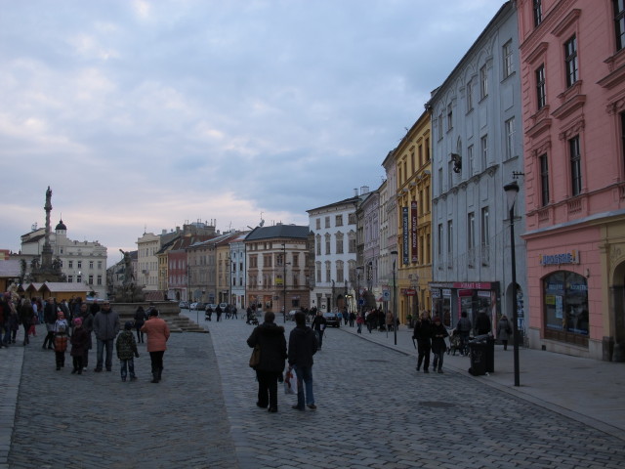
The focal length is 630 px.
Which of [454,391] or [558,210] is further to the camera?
[558,210]

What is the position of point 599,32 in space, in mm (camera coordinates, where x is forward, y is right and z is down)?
(18547, 8391, -5903)

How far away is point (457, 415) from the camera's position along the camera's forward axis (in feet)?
34.9

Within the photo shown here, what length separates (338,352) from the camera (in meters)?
24.4

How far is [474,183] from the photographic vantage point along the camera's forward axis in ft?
102

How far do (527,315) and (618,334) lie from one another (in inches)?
258

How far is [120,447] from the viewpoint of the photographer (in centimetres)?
812

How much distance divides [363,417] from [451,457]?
109 inches

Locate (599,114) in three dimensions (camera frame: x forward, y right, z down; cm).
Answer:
(1867, 845, -353)

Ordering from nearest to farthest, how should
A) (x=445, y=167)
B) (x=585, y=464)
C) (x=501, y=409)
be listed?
(x=585, y=464), (x=501, y=409), (x=445, y=167)

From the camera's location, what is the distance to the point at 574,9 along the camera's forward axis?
1983 centimetres

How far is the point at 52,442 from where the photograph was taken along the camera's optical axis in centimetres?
827

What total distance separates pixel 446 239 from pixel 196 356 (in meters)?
19.5

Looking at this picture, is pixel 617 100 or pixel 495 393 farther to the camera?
pixel 617 100

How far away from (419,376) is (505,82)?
615 inches

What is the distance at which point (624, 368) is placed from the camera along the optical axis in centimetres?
1639

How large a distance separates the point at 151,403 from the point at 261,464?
495cm

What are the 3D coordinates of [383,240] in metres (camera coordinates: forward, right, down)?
(59.94, 6.70, 0.60)

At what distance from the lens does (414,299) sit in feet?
147

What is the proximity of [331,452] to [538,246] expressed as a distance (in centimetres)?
1767

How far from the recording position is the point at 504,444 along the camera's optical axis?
846 cm

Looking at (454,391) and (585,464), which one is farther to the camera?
(454,391)

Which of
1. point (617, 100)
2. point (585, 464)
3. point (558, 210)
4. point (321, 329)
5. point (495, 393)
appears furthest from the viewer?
point (321, 329)
